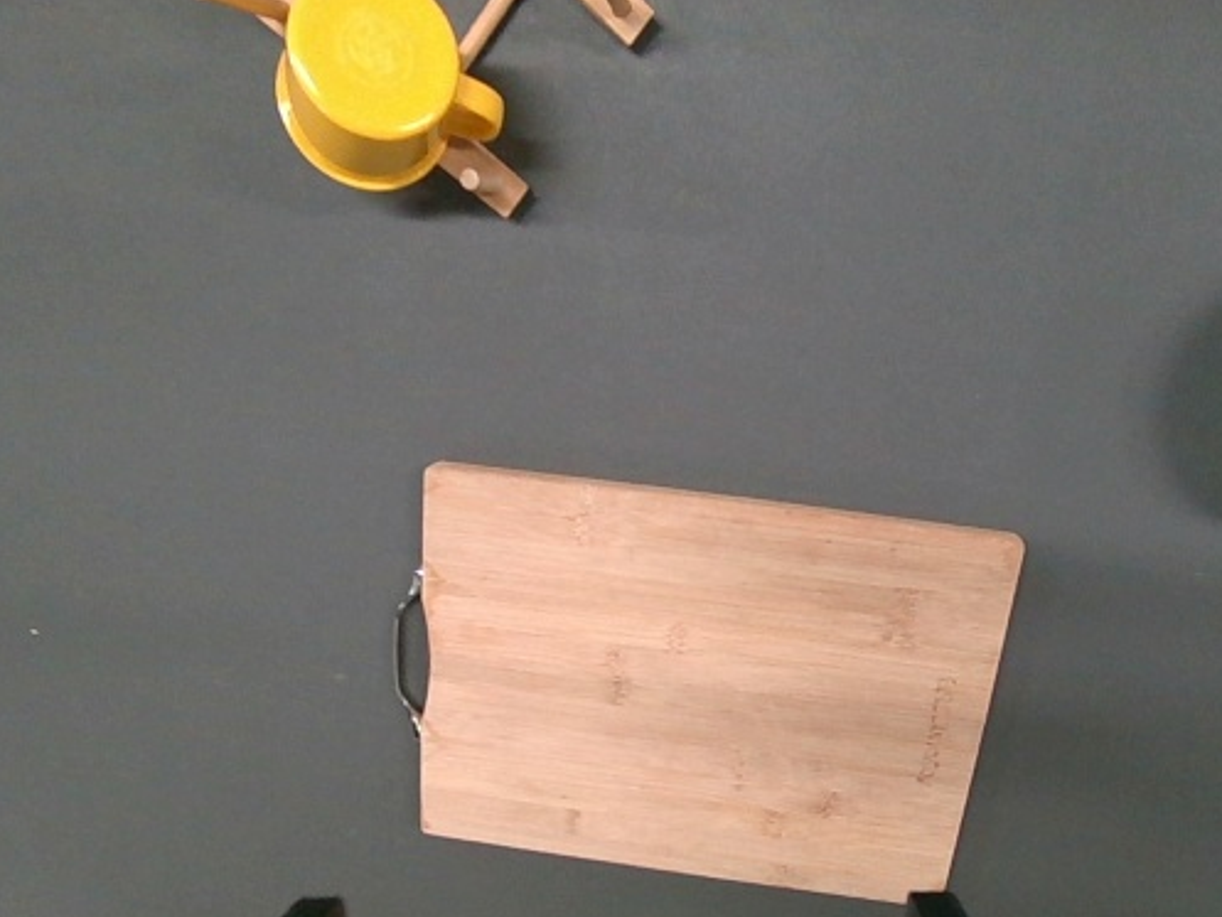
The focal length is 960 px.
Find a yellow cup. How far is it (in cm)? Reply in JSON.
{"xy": [374, 92], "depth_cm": 37.9}
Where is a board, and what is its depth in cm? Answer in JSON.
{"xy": [709, 684], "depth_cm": 55.4}
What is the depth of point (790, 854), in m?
0.58
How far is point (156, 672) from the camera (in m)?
0.59
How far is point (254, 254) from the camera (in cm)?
50.8
